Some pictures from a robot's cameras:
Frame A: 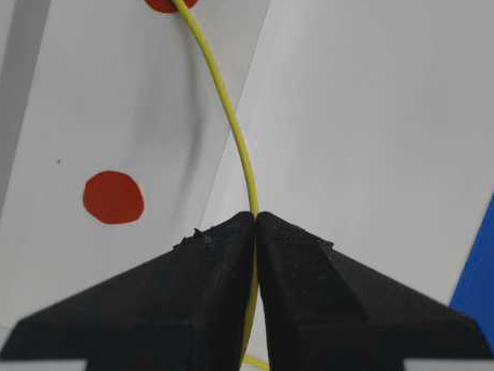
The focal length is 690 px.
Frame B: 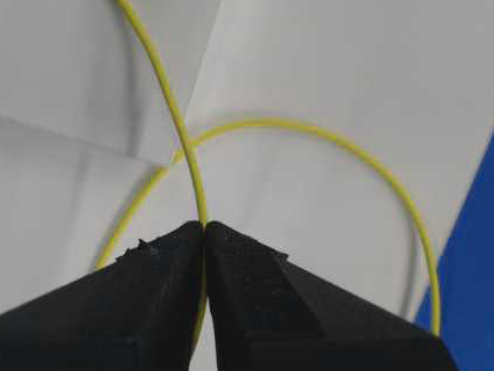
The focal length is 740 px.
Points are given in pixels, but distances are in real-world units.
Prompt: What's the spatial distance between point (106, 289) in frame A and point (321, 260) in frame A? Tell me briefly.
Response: Roughly 0.039 metres in a straight line.

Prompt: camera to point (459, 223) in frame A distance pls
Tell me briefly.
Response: Roughly 0.218 metres.

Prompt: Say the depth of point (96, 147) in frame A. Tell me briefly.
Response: Maybe 0.185 metres.

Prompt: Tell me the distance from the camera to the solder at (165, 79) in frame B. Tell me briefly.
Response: 0.178 metres, roughly.

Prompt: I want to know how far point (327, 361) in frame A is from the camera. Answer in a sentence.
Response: The depth is 0.072 metres.

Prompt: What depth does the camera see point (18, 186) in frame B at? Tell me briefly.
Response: Estimated at 0.206 metres.

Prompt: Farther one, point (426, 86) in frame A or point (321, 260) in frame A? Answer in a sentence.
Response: Point (426, 86) in frame A is further.

